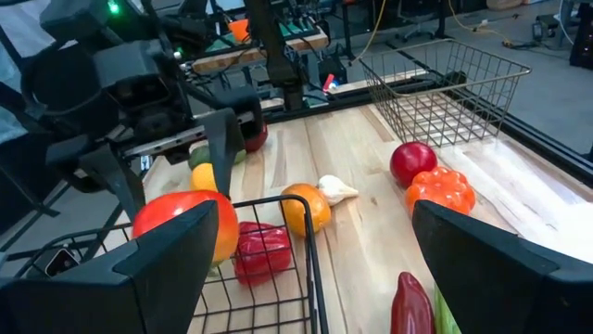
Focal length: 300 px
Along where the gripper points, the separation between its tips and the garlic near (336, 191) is 0.306m.
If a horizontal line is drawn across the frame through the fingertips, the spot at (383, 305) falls below it.
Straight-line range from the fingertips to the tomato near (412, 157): 0.370m.
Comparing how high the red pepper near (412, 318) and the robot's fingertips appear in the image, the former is lower.
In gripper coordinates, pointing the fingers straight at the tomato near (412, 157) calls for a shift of 0.162m to the right and 0.090m down.
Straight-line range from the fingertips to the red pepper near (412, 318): 0.217m.
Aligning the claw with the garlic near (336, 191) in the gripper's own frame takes 0.051m to the right and 0.138m down.
